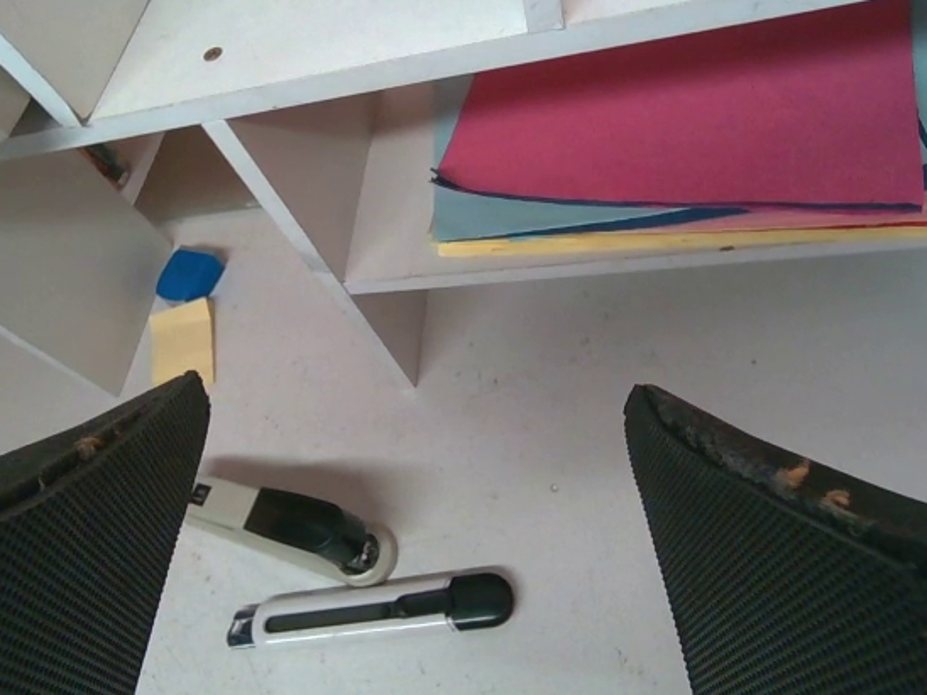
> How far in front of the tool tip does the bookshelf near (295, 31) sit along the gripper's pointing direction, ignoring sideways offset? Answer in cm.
The bookshelf near (295, 31) is 15.8 cm ahead.
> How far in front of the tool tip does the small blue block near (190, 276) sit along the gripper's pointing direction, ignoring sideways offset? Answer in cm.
The small blue block near (190, 276) is 28.7 cm ahead.
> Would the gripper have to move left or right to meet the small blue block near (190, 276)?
Hmm, left.
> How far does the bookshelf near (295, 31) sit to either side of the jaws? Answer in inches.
It's 1.9 in left.
